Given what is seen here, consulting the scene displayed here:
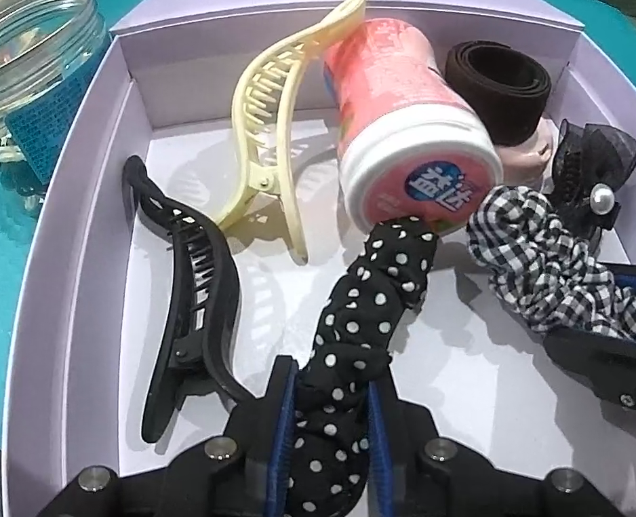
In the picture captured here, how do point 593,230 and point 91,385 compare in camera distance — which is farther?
point 593,230

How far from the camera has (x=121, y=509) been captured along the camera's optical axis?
0.06m

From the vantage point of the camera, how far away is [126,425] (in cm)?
11.7

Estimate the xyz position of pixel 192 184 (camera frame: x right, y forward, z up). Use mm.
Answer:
(-53, 168, 31)

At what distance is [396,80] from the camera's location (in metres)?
0.13

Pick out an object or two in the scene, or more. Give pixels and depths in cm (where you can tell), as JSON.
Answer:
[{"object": "lilac box", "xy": [43, 298], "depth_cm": 8.9}, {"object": "polka-dot scrunchie", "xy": [361, 338], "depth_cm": 11.3}, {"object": "glass jar", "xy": [22, 60]}, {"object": "gingham scrunchie", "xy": [558, 264], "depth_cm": 11.5}, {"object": "pink canister", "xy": [409, 128], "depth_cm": 11.2}]

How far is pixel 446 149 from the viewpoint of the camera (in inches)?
4.35

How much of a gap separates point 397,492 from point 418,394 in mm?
60

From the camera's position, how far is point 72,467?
83 millimetres

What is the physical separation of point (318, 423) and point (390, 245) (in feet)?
0.18

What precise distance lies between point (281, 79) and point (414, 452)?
4.73 inches

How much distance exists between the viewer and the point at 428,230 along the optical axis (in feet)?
0.43

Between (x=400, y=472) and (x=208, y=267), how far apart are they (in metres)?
0.09

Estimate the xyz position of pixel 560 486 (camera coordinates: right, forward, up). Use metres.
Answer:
(0.045, 0.060, -0.043)

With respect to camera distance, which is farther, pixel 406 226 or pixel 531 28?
pixel 531 28

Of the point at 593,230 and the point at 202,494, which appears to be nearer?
the point at 202,494

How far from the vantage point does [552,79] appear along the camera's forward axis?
0.574 feet

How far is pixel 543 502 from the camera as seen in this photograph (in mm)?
59
